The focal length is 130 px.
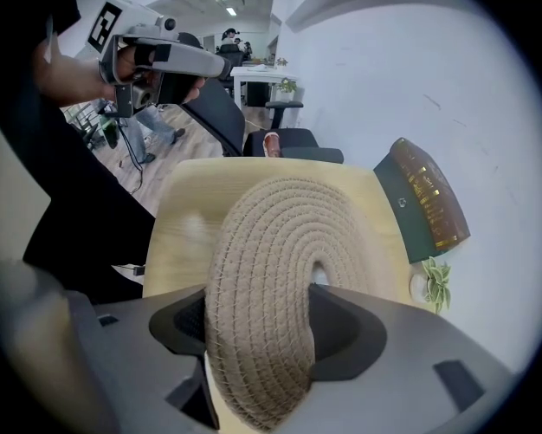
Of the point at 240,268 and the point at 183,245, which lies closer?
the point at 240,268

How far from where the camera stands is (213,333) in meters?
0.06

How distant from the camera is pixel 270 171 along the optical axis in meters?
0.24

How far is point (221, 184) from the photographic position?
0.22 metres

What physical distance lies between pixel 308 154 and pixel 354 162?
0.26m

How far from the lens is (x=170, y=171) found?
1075 mm

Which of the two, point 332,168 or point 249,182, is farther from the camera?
point 332,168

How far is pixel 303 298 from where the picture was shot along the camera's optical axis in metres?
0.09

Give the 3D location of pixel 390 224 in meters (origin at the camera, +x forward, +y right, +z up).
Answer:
(0.218, 0.248, -0.015)

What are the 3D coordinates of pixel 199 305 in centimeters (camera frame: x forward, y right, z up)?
(6.5, -4.4, -5.4)

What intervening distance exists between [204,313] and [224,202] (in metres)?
0.16

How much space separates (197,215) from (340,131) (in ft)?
2.50

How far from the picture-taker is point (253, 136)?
771 mm

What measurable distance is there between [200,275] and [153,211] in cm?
115.5

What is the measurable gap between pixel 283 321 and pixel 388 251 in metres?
0.24

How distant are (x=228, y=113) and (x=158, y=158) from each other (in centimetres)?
127.7

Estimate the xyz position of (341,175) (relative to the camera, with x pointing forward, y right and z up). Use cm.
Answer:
(26.0, 15.4, 9.1)

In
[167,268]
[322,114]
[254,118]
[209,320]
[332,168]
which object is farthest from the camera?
[254,118]

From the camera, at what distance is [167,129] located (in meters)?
1.17

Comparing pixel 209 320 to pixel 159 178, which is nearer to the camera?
pixel 209 320

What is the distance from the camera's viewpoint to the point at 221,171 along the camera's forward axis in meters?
0.23

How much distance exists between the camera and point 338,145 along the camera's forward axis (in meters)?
0.61

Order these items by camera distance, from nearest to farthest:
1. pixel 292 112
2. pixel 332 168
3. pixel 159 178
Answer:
pixel 332 168, pixel 159 178, pixel 292 112
